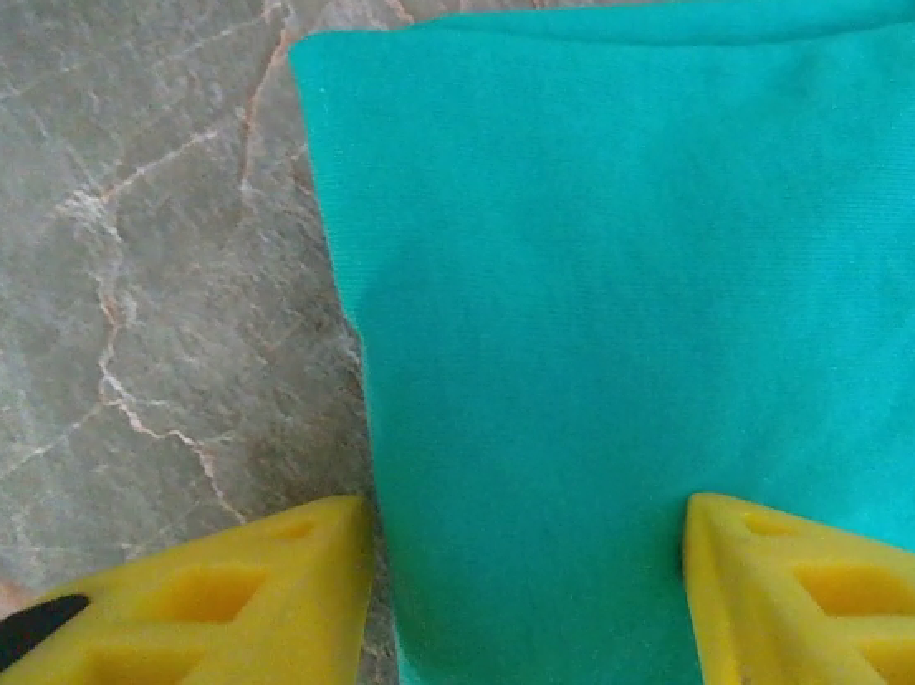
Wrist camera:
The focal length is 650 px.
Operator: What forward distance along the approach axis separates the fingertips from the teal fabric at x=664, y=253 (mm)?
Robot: about 12 mm
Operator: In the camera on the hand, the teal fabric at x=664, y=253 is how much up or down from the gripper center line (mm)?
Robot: up: 38 mm
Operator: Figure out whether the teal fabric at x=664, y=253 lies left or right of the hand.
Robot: right
